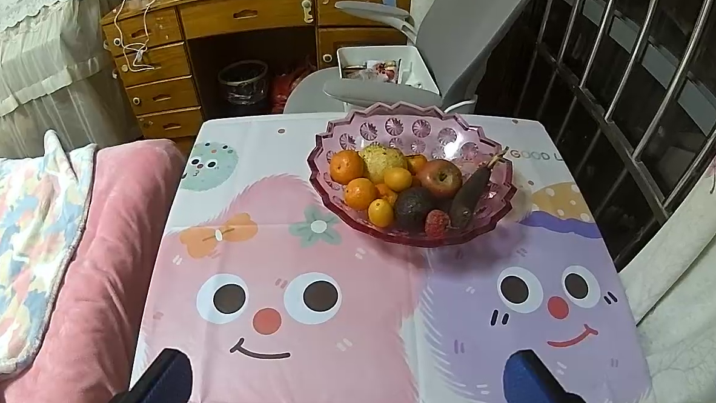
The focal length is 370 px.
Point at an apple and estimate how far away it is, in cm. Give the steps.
Location: (441, 176)
Edge pixels: (426, 163), (456, 192)
Apparent span = sqrt((456 - 426)^2 + (192 - 163)^2) = 42 px
True span: about 5.5 cm
Distance from the camera = focal length * true span / apparent span = 370 * 5.5 / 42 = 48.5 cm
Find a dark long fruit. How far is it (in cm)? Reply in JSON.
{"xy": [482, 179], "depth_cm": 46.4}
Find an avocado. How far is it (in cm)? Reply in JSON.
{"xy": [411, 209], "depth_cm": 42.5}
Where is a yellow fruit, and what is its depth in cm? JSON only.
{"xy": [381, 212], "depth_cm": 44.1}
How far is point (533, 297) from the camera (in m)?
0.434
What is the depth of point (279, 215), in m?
0.512
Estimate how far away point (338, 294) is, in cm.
44.2
